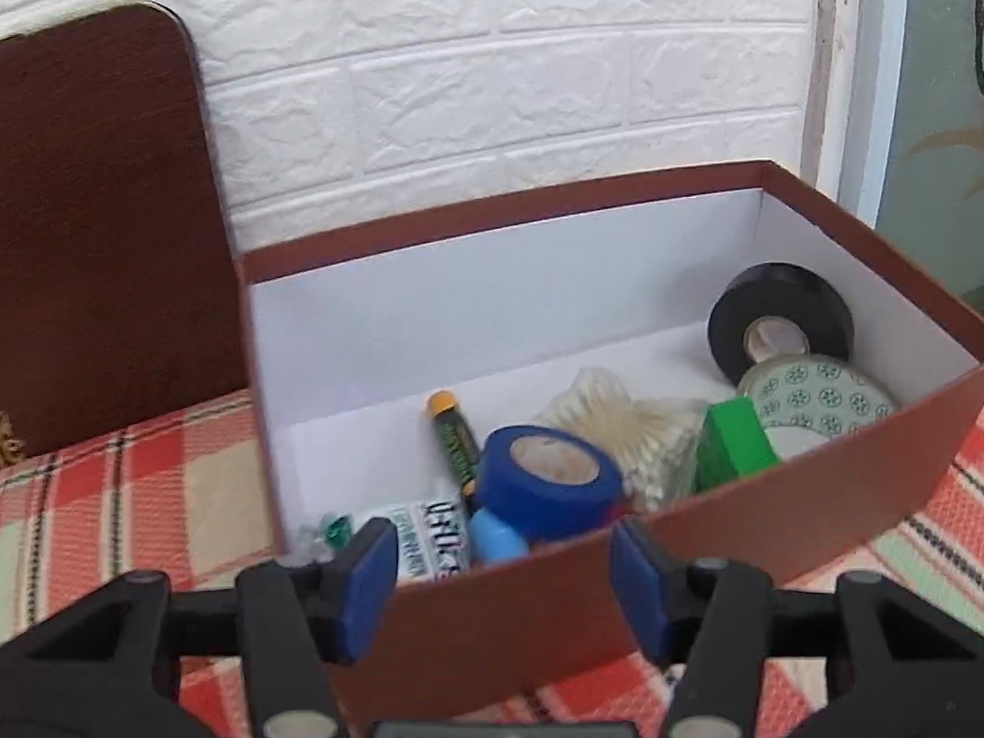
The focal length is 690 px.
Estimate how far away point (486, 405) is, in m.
0.362
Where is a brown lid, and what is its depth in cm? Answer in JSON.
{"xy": [33, 238], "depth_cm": 30.1}
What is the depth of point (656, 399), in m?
0.332
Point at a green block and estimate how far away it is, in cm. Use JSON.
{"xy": [737, 443], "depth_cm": 25.5}
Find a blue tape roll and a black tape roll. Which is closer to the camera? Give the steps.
Blue tape roll: at (548, 479), depth ≈ 25.7 cm
Black tape roll: at (783, 321), depth ≈ 32.2 cm
Depths: 25.7 < 32.2
Answer: blue tape roll
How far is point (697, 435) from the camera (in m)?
0.282
